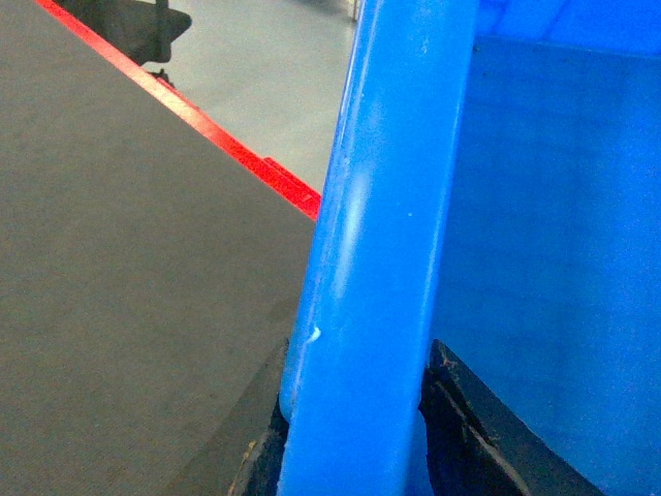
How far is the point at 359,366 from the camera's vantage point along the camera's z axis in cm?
6.3

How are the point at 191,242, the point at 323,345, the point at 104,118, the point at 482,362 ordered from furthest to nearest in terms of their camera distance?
the point at 104,118
the point at 191,242
the point at 482,362
the point at 323,345

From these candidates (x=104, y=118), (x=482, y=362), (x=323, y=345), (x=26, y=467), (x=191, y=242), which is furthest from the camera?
(x=104, y=118)

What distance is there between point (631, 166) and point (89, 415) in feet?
1.37

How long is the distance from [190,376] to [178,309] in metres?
0.07

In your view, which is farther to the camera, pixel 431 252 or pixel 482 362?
pixel 482 362

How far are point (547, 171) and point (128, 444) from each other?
0.35 m

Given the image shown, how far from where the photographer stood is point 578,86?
0.24 meters

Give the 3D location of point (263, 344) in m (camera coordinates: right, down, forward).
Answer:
(-0.069, 0.079, 0.379)

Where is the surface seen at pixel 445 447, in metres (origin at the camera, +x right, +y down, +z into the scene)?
(0.019, 0.035, 0.076)

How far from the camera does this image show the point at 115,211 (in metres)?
0.48

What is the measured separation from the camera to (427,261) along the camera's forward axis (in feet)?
0.21

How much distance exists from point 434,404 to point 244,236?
40.4cm

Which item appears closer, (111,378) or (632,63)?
(632,63)

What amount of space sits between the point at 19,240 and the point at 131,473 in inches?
11.69

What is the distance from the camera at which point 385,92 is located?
0.226ft

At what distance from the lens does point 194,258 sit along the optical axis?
0.44 m

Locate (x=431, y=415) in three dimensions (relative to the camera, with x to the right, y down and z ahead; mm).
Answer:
(18, 31, 82)

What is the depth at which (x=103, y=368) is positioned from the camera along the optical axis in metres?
0.36

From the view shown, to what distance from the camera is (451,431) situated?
0.07 metres

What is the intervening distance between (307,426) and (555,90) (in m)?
0.25

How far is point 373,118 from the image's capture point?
68 millimetres

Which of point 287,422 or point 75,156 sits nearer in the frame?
point 287,422
